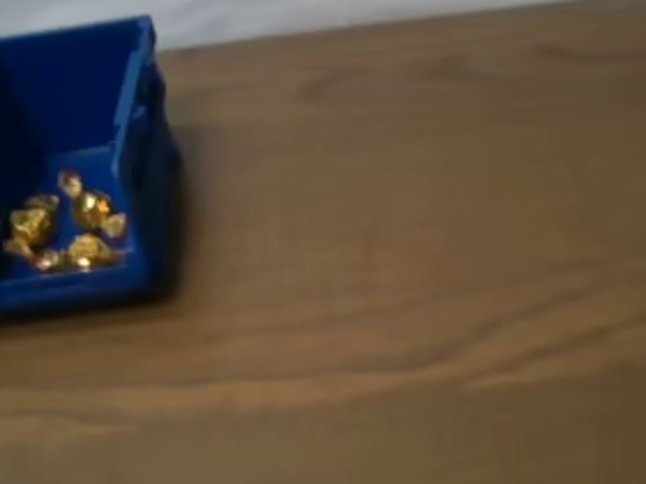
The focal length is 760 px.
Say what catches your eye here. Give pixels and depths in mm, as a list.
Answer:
- gold candies (84, 215): 418 mm

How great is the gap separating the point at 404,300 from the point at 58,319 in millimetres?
171

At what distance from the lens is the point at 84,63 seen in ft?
1.471

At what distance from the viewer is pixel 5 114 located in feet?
1.436

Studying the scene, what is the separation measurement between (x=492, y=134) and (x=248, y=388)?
0.224 m

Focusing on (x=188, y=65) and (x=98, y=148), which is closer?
(x=98, y=148)

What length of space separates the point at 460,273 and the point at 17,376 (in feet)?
0.706

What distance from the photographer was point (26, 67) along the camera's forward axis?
44.8 cm

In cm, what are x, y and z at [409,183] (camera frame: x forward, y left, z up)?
(42.7, -4.9, 3.3)

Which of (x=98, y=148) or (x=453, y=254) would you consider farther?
(x=98, y=148)

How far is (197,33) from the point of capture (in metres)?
0.571

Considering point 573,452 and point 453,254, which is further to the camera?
point 453,254

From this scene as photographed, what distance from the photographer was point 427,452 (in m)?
0.296

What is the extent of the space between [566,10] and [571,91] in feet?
0.379

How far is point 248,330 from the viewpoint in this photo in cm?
35.8

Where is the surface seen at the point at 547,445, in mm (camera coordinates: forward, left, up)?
(292, -89, -80)

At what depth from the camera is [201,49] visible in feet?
1.898

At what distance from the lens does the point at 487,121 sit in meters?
0.466
